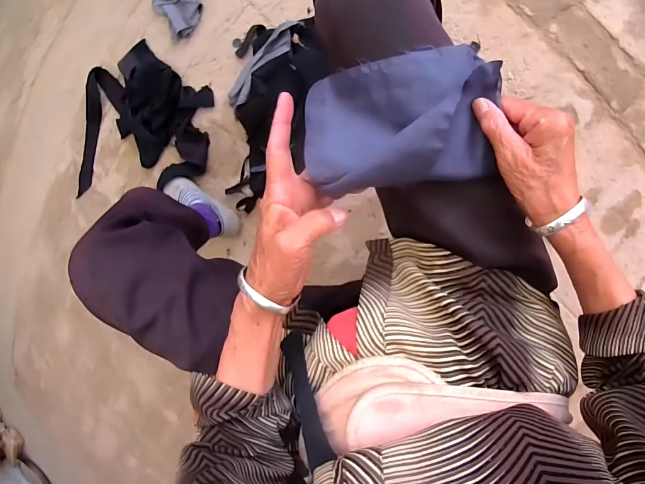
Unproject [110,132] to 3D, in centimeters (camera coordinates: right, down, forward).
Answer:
(-59.0, -29.4, 91.0)

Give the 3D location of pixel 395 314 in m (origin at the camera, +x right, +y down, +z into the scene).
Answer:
(0.063, 0.063, 0.327)

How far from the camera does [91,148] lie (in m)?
0.947

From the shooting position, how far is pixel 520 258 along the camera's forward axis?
313mm

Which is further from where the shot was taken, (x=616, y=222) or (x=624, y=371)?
(x=616, y=222)

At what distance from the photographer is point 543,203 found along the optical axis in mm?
250

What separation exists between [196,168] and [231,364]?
24.25 inches

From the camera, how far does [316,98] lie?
0.324 metres

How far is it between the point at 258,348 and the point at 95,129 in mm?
942

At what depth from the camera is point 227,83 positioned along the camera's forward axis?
0.797m

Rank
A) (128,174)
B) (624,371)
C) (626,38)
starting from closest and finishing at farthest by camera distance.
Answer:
(624,371) < (626,38) < (128,174)

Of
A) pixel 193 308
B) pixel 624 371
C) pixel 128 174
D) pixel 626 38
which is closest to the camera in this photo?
pixel 624 371

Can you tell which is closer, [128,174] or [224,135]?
[224,135]

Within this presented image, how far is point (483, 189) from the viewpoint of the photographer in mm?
293

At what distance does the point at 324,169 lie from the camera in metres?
0.302

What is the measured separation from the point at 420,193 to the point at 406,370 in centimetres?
14.6

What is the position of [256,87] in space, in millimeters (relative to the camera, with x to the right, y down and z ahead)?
(-138, -293, 701)

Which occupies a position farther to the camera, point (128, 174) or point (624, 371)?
point (128, 174)

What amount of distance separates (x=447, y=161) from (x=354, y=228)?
537 millimetres

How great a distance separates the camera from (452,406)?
0.883ft

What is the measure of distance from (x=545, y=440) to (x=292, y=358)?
25.2 cm

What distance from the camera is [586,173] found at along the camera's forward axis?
655 mm

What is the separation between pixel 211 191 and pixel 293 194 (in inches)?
23.32
